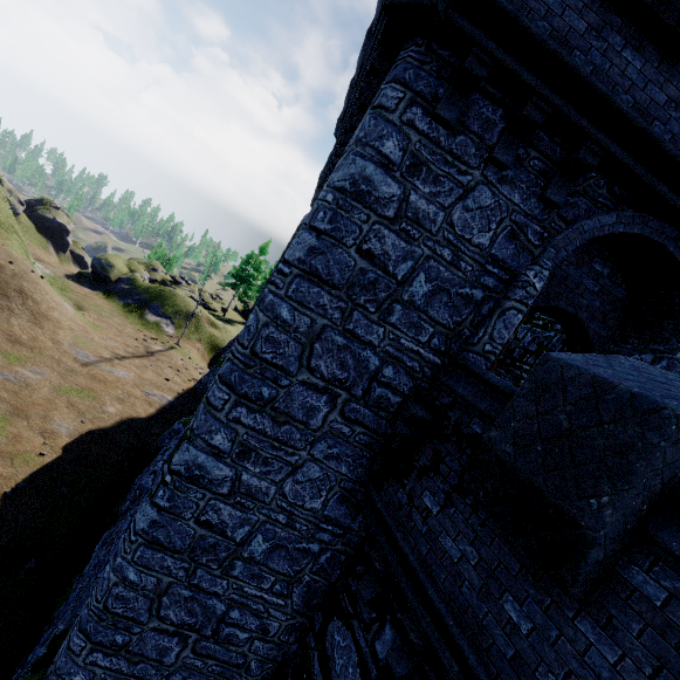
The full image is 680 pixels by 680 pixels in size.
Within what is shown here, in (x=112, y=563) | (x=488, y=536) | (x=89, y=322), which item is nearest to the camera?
(x=488, y=536)

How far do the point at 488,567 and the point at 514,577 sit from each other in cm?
30

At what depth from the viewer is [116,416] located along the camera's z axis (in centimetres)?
1749

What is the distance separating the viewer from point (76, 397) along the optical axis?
1723 cm

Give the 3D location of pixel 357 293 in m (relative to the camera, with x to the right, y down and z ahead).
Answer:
(0.26, -0.70, 5.54)

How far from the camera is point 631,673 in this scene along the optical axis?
2.94m

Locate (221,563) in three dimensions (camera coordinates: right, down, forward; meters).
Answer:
(-1.95, 3.69, 6.23)

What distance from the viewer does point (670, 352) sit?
6482mm

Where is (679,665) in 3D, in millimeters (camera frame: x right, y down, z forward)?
(2449, 2343, 2763)

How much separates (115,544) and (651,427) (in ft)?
36.9

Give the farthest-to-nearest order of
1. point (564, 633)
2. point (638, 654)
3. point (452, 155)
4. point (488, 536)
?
1. point (452, 155)
2. point (488, 536)
3. point (564, 633)
4. point (638, 654)

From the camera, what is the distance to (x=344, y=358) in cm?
574

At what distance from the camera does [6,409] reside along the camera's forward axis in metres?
14.3

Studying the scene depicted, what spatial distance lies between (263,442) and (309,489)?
3.66 feet

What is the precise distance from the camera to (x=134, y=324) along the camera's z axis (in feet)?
103

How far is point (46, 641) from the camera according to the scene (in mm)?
7833

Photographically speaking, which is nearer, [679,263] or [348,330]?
[348,330]

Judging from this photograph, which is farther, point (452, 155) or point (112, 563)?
point (112, 563)

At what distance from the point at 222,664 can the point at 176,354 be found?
25605mm

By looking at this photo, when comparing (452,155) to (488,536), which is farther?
(452,155)

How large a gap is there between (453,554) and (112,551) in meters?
8.51

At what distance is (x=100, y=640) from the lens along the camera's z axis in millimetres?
6257

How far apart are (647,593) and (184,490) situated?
18.6 ft
